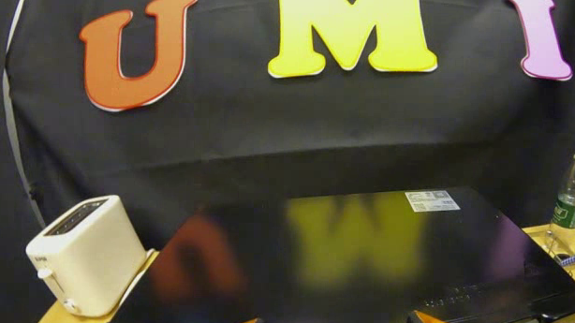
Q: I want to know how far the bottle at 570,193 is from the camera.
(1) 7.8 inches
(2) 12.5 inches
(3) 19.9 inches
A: 2
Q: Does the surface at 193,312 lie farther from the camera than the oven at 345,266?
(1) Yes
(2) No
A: 2
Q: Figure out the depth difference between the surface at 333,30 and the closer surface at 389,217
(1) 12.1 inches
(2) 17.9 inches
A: 1
